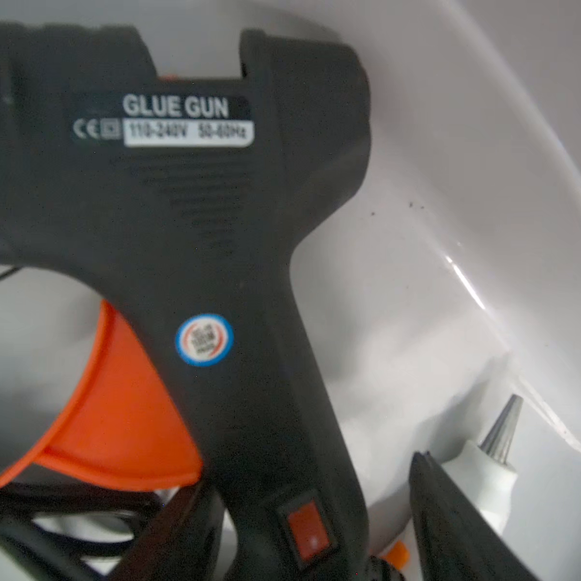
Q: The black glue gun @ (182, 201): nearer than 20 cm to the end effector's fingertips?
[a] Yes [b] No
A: a
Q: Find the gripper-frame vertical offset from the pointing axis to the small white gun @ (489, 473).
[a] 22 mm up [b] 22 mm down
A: b
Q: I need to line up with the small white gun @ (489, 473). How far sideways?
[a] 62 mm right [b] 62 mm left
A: a
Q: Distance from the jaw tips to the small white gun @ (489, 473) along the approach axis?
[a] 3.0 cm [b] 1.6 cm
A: b
